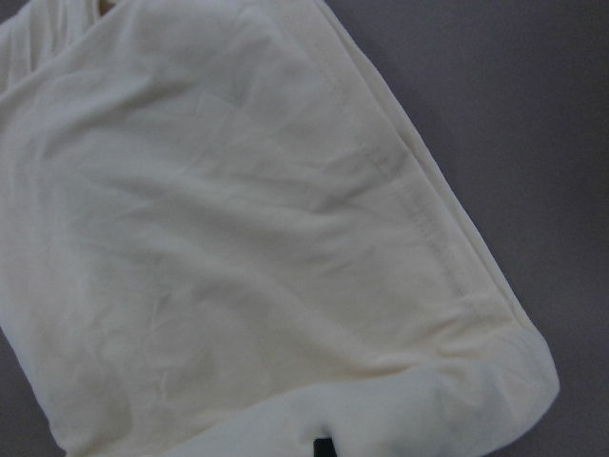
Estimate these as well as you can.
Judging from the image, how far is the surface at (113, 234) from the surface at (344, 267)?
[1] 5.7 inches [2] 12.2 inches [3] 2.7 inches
1
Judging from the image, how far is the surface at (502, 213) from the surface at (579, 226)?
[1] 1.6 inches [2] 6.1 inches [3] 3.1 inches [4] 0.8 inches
1
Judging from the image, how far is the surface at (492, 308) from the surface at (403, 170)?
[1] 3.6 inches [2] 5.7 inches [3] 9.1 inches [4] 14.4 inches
1
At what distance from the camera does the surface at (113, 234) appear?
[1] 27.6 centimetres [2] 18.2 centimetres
1
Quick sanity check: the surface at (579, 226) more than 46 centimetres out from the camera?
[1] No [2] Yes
1
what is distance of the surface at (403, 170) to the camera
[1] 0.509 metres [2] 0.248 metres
2
